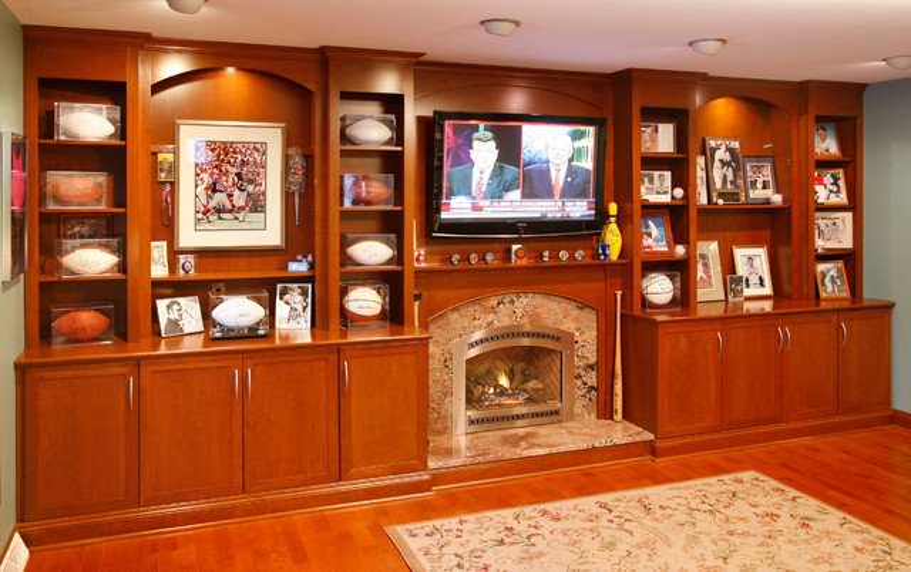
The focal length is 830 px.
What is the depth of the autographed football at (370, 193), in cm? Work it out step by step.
Edge pixels: (352, 191), (393, 191)
Physical size ≈ 23.2 cm
Size in the image = 393 - 352 = 41 px
Depth = focal length · physical size / size in the image = 830 · 23.2 / 41 = 469.7 cm
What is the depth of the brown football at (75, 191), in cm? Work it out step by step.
Edge pixels: (46, 191), (105, 191)
Physical size ≈ 29.3 cm
Size in the image = 105 - 46 = 59 px
Depth = focal length · physical size / size in the image = 830 · 29.3 / 59 = 412.2 cm
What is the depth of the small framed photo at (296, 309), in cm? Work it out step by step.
Edge pixels: (293, 283), (293, 330)
Physical size ≈ 26.7 cm
Size in the image = 330 - 283 = 47 px
Depth = focal length · physical size / size in the image = 830 · 26.7 / 47 = 471.5 cm
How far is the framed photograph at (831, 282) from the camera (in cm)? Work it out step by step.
Edge pixels: (833, 260), (833, 299)
Physical size ≈ 28.3 cm
Size in the image = 299 - 260 = 39 px
Depth = focal length · physical size / size in the image = 830 · 28.3 / 39 = 602.3 cm
